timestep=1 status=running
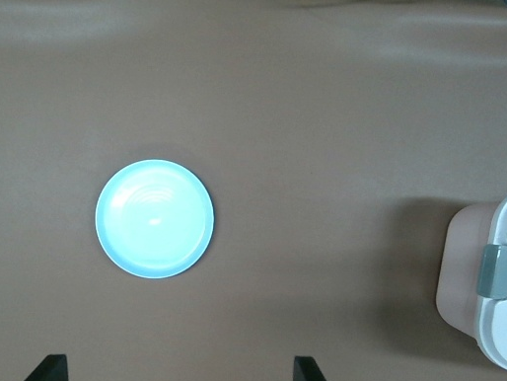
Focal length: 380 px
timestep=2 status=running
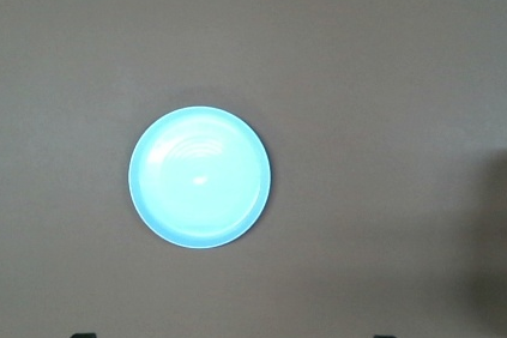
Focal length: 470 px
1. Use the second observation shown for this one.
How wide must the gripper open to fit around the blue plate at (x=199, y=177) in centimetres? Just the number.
19.0
